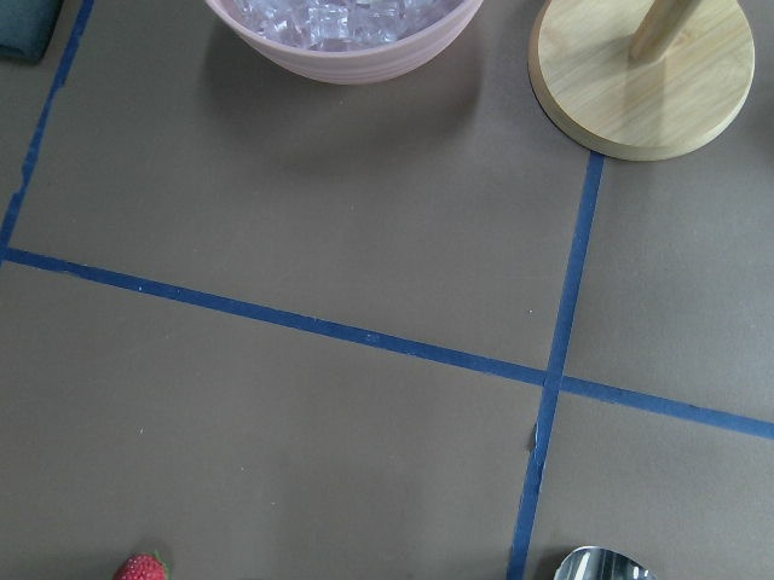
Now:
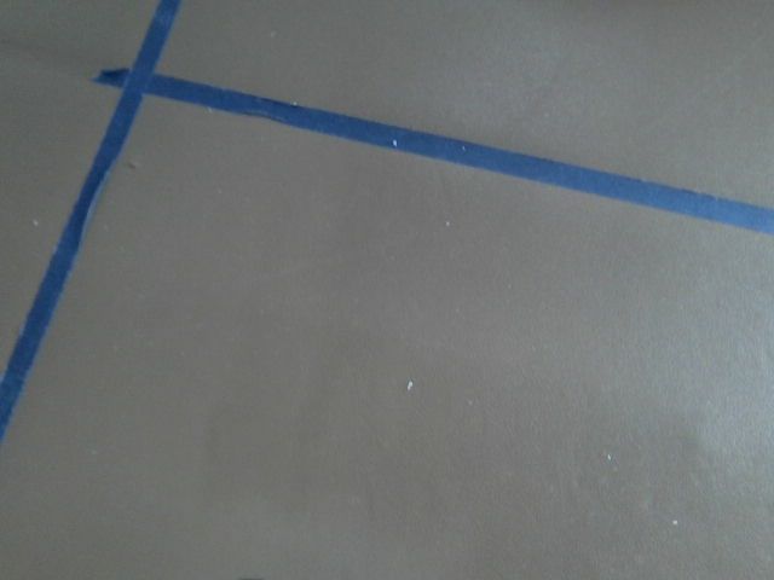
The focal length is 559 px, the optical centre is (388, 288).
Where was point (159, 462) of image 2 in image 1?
[10, 474]
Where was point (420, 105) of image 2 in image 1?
[157, 264]
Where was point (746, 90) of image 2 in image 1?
[344, 250]
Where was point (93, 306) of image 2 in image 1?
out of view
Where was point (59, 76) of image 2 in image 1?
out of view
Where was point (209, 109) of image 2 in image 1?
[39, 269]
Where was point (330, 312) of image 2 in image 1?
[101, 390]
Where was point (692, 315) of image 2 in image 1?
[297, 388]
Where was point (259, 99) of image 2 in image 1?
[66, 262]
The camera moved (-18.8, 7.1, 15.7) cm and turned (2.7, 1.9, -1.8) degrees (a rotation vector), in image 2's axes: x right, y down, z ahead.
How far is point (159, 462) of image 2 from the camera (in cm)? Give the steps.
In image 1: (10, 474)
Lens distortion: small
Without the rotation = (10, 474) rotated by (-2.7, -1.9, 1.8) degrees = (-31, 496)
Disparity in x = -31 − 159 = -190 px
Pixels from centre = -31 − 388 = -419 px
Depth = (focal length × move right − pixels from centre × move ahead) / disparity = (559 × (-18.8) − (-419) × 15.7) / (-190) = (-10509.2 − (-6578.3)) / (-190) = -3930.9 / (-190) = 20.7 cm
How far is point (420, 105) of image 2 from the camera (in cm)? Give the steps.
In image 1: (157, 264)
Lens distortion: small
Without the rotation = (157, 264) rotated by (-2.7, -1.9, 1.8) degrees = (136, 283)
Disparity in x = 136 − 420 = -284 px
Pixels from centre = 136 − 388 = -252 px
Depth = (focal length × move right − pixels from centre × move ahead) / disparity = (559 × (-18.8) − (-252) × 15.7) / (-284) = (-10509.2 − (-3956.4)) / (-284) = -6552.8 / (-284) = 23.1 cm
